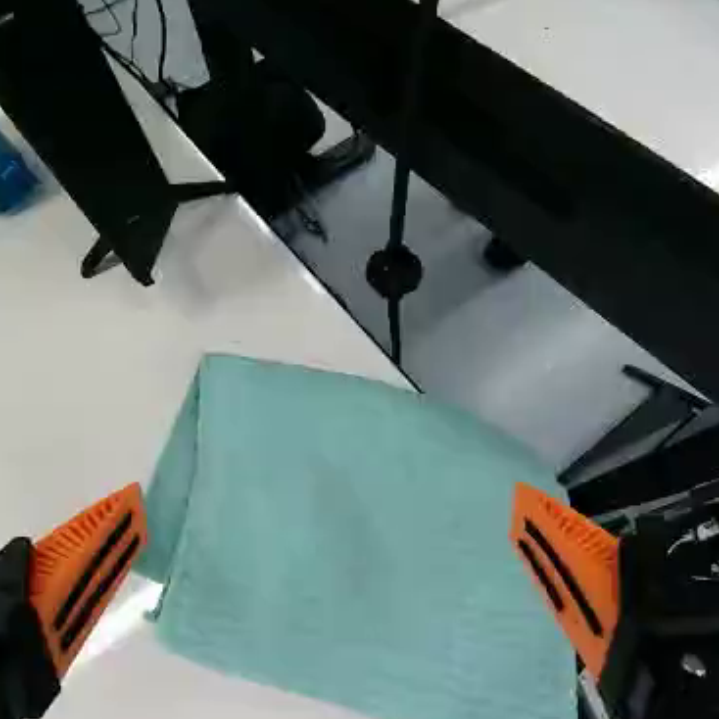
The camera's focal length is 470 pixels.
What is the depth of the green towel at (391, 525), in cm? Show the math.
Actual size ≈ 19.0 cm
Edge pixels: (333, 703), (433, 401)
Size in the image = √((433 - 333)² + (703 - 401)²) = 318 px
Depth = focal length · actual size / size in the image = 470 · 19.0 / 318 = 28.1 cm
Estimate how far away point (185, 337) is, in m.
0.373
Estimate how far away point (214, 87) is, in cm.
109.9
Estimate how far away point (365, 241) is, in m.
1.347
